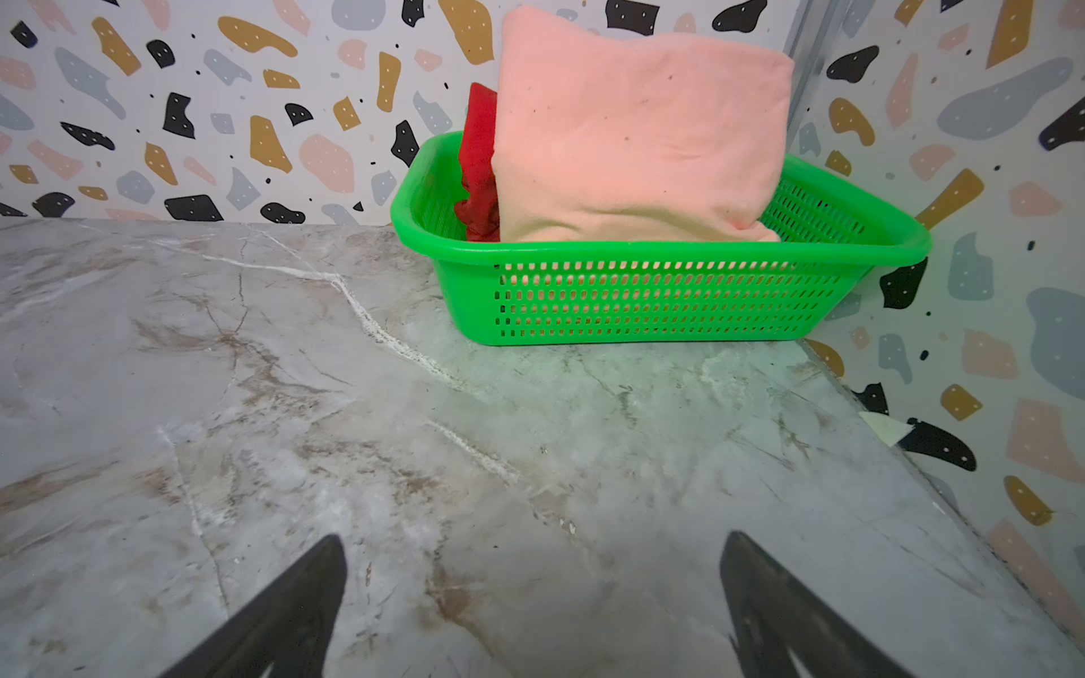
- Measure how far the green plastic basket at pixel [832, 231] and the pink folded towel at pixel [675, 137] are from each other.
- 17.0 cm
